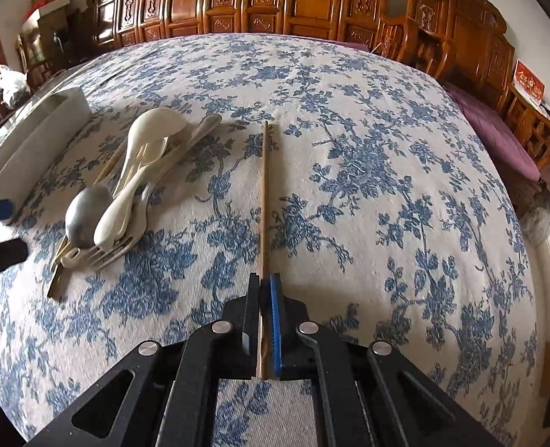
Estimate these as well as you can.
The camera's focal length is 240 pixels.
Operator: What depth does the camera see the surface at x=419, y=140 at? Use a full sentence.
Robot: The distance between the lens and the surface at x=419, y=140 is 8.7 inches.
Operator: How far into the scene is the surface at x=444, y=94, counting from the camera? Use a full sentence.
Robot: The photo places the surface at x=444, y=94 at a depth of 13.6 inches.
Operator: Can you tell how far the surface at x=232, y=239 is from the camera? Use a full sentence.
Robot: The camera sees the surface at x=232, y=239 at a depth of 5.7 inches.
